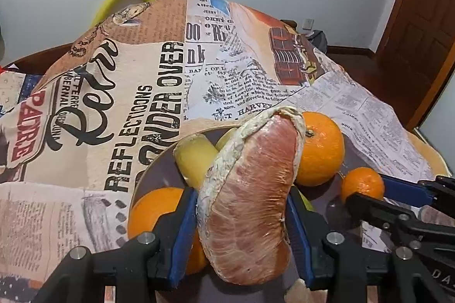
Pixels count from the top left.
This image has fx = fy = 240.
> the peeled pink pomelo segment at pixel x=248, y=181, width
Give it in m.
0.039
